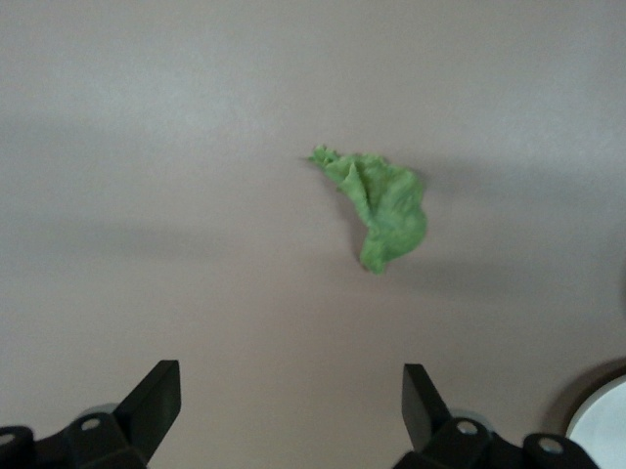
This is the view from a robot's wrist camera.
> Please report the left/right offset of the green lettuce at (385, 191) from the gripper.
7.0 centimeters right
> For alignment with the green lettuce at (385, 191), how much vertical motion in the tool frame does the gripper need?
8.9 centimeters up
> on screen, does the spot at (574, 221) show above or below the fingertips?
above
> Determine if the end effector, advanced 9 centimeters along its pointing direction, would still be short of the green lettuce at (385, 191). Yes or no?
yes
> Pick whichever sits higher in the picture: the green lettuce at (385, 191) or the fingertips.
the green lettuce at (385, 191)
